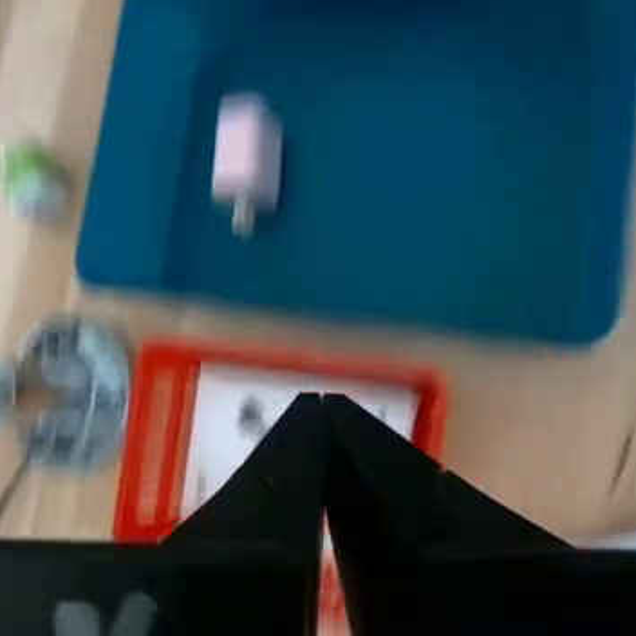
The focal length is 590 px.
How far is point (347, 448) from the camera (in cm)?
8.1
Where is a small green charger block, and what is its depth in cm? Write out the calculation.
Location: (37, 190)
Opposite edges: (28, 142), (42, 222)
Size in the image = √((42 − 28)² + (222 − 142)²) = 81 px
True size ≈ 5.4 cm
Distance = focal length × true size ÷ size in the image = 590 × 5.4 ÷ 81 = 39.3 cm
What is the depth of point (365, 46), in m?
0.33
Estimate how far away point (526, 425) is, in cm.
27.6
